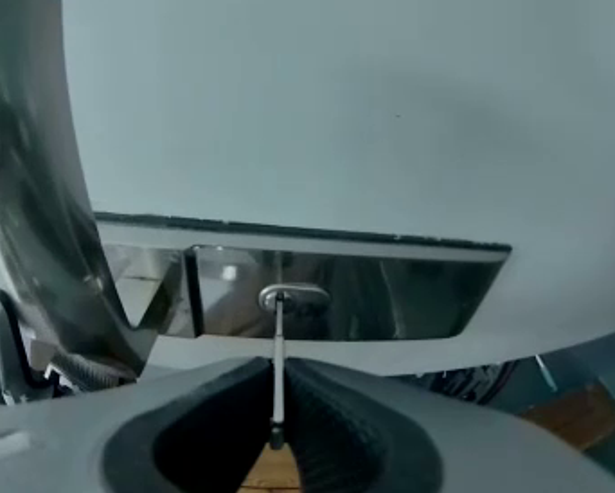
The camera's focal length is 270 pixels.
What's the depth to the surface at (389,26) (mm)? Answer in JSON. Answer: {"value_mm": 90}
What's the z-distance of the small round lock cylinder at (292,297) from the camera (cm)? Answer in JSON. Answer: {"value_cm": 14.0}
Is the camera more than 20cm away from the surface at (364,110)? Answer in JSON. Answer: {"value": false}
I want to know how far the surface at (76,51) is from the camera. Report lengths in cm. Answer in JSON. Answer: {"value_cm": 7.4}
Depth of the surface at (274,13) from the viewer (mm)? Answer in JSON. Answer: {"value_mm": 83}
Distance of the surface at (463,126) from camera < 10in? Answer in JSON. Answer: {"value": true}
